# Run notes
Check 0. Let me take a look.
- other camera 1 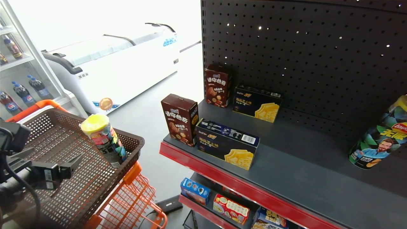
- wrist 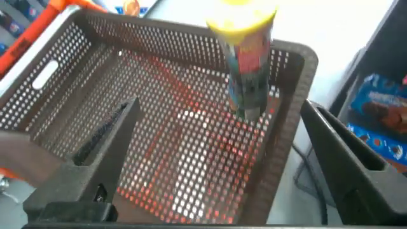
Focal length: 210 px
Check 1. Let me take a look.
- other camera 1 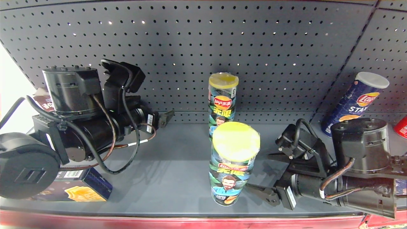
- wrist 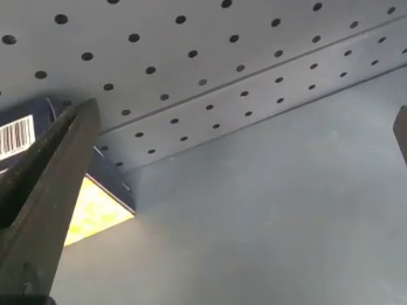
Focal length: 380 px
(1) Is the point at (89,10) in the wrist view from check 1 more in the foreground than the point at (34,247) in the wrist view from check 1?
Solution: No
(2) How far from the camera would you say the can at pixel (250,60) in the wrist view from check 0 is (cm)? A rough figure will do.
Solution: I'd estimate 20 cm.
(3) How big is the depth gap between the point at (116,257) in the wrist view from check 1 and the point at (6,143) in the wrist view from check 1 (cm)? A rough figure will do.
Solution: by 6 cm
